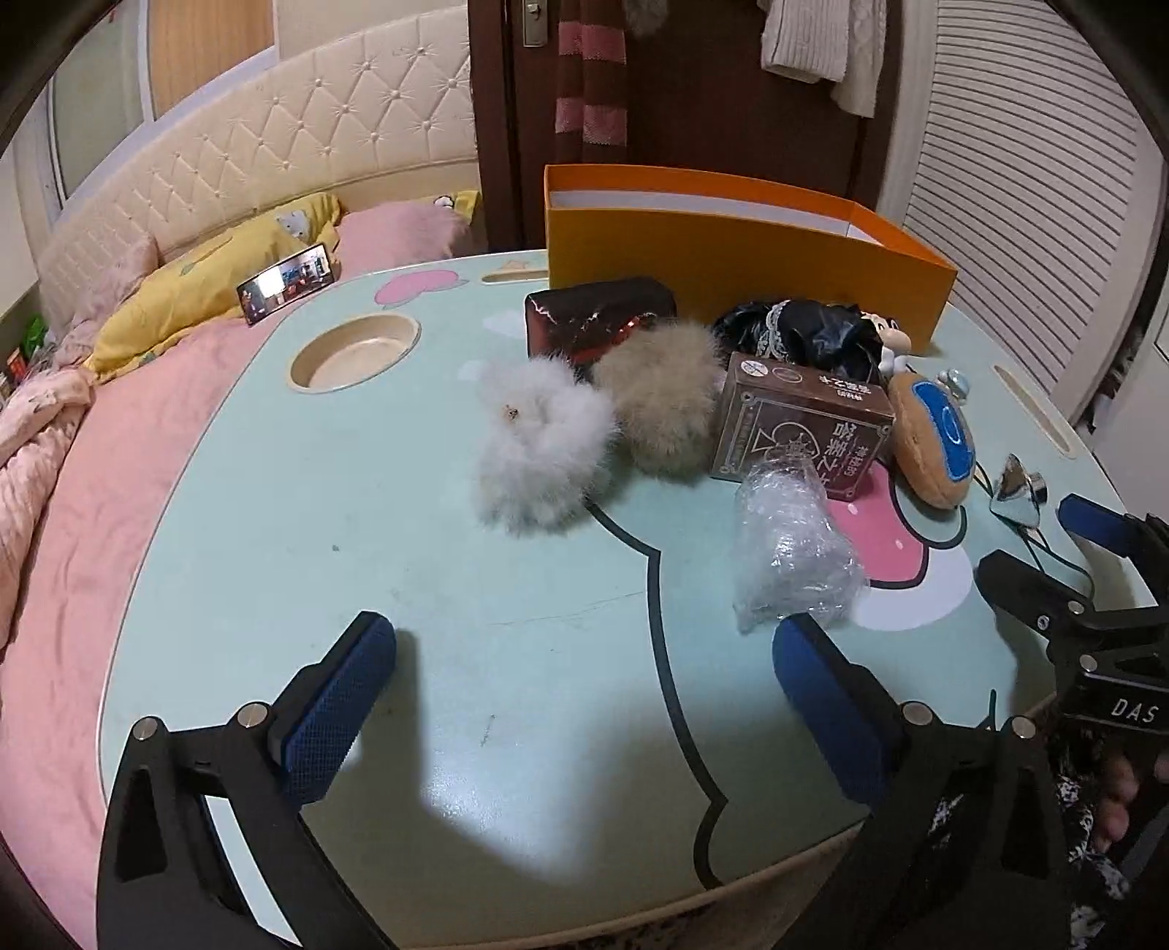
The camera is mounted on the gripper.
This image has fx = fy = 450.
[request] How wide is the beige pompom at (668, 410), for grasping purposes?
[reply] Something like 1.5 inches.
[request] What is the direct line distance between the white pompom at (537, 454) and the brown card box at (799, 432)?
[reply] I'd say 3.2 inches.
